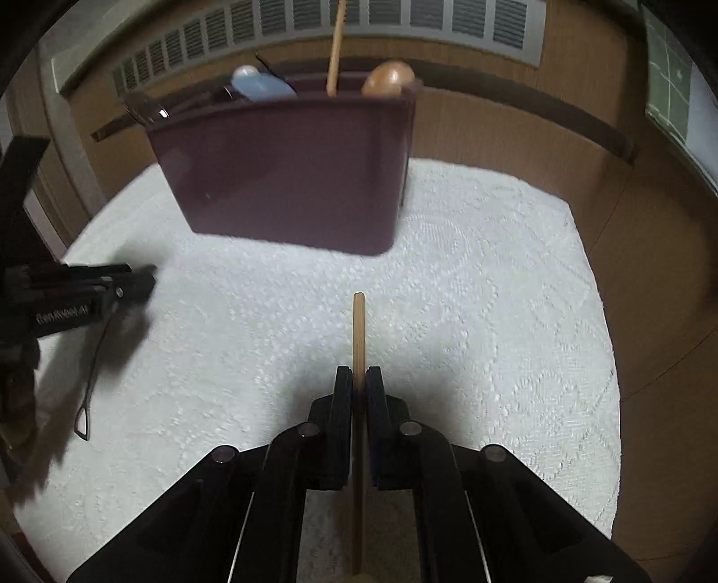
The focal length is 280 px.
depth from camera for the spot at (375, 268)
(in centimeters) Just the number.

17.9

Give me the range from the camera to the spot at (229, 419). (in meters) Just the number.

0.113

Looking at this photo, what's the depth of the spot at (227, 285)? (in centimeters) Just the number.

16.7

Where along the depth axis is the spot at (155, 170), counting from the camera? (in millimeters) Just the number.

312

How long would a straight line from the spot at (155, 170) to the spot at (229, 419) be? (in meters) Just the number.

0.424

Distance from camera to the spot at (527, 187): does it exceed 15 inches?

no

